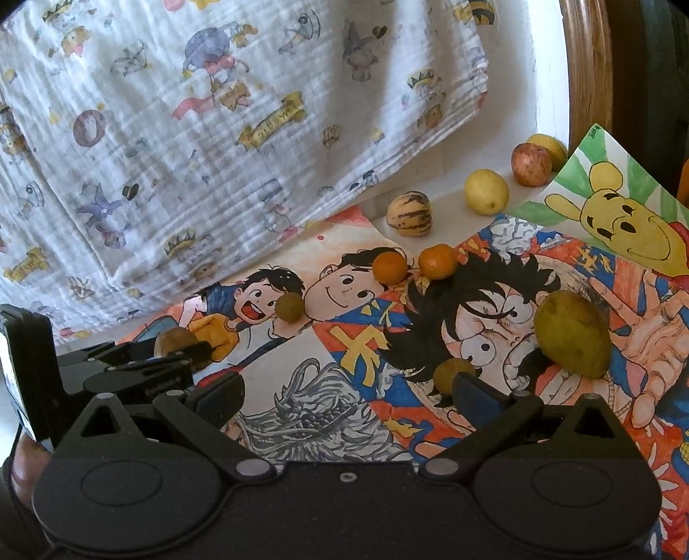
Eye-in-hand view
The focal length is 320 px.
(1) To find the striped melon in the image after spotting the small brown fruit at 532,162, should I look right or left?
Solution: Left.
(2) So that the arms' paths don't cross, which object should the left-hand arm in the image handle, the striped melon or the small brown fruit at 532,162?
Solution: The striped melon.
